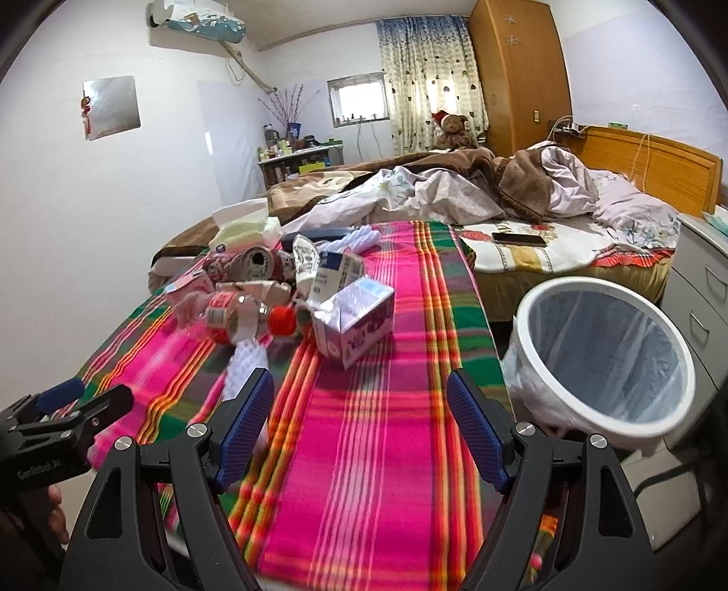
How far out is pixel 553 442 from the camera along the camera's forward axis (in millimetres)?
64

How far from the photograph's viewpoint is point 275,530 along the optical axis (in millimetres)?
125

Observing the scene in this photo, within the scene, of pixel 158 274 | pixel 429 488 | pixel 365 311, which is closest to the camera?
pixel 429 488

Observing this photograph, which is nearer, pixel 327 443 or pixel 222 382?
pixel 327 443

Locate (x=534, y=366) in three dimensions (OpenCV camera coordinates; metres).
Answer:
(0.149, 0.054, 0.196)

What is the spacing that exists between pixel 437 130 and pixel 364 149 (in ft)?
2.478

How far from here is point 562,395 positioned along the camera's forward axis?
0.541 feet

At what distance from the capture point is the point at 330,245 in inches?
16.13

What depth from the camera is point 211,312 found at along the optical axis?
26.5cm

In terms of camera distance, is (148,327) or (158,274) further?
(158,274)

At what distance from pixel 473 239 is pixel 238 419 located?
2.447 ft

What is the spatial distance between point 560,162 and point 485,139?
1.722m

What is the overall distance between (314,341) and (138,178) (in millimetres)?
1644

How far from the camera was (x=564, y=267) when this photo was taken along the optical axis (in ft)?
1.839

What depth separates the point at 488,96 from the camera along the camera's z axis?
5.722 ft

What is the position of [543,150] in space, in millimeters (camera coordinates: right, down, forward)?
(736, -596, 799)

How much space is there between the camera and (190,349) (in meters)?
0.304

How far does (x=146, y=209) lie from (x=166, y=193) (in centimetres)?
20.0

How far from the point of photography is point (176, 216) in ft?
4.840

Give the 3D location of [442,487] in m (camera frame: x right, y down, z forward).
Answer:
(0.053, 0.115, 0.141)

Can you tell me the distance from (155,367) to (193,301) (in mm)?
102

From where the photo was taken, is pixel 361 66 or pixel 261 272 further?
pixel 361 66

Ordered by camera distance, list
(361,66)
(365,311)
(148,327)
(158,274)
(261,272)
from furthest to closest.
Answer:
(361,66), (158,274), (148,327), (261,272), (365,311)
